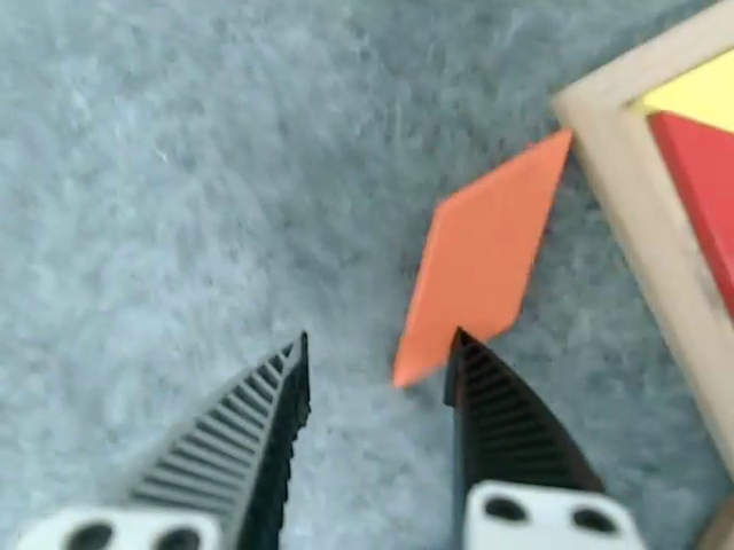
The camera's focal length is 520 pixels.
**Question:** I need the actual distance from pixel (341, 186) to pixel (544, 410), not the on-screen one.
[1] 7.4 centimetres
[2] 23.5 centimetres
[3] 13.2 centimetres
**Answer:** 1

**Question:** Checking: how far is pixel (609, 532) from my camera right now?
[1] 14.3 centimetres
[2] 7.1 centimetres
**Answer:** 2

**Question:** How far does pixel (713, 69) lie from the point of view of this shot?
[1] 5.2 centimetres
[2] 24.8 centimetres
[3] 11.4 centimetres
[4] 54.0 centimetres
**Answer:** 3

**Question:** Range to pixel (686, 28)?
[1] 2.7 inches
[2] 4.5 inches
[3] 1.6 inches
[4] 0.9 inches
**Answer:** 2

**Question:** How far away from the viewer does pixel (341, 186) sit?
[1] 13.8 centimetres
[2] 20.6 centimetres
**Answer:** 1

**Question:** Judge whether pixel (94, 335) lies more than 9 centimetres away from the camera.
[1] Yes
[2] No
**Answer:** 1

